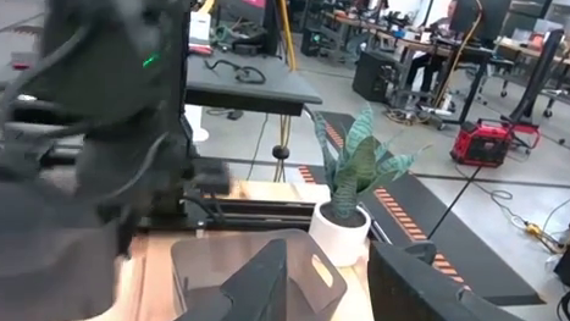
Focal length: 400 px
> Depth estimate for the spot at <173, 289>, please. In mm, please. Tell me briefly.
It's 515 millimetres away.
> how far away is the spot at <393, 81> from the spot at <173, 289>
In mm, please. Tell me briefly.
I get 4961 millimetres.
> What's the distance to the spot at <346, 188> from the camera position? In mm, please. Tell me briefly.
The camera is 604 millimetres from the spot at <346, 188>.
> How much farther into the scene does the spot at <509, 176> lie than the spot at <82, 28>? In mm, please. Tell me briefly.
Something like 3508 millimetres.
